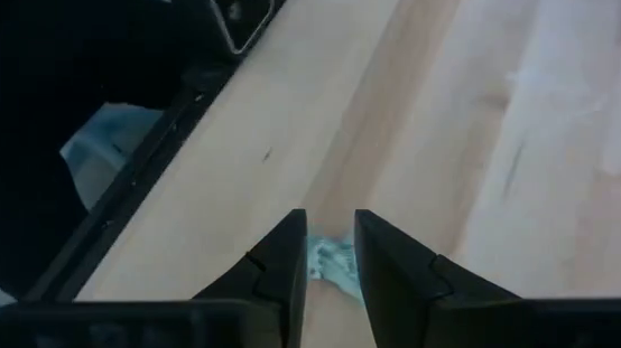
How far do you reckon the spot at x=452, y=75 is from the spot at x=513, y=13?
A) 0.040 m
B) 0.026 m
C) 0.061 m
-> C
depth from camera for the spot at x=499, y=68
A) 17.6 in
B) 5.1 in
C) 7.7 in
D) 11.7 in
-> C
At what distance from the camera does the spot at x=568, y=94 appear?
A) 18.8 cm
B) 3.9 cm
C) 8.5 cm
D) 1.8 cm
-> A
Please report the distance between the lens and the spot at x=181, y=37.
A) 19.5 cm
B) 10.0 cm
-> A
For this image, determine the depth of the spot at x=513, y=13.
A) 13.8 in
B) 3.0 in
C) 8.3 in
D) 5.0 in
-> C
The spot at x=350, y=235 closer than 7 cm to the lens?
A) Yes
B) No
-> B
